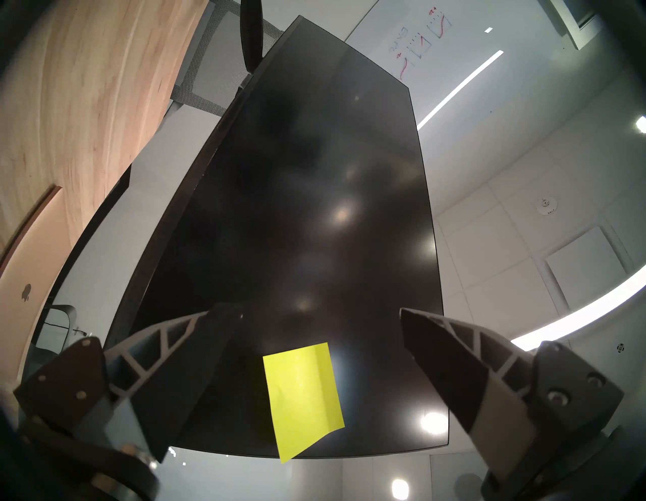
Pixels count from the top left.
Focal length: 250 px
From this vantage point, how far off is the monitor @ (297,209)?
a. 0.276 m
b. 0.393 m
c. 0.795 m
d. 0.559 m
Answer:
a
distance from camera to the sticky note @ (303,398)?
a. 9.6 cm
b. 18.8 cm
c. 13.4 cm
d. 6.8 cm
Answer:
b
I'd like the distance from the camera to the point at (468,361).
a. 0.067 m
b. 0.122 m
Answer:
a
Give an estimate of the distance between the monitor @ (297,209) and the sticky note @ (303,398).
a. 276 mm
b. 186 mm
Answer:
b
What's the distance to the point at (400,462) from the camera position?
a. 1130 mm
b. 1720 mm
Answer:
b
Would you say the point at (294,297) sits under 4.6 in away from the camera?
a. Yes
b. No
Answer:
b
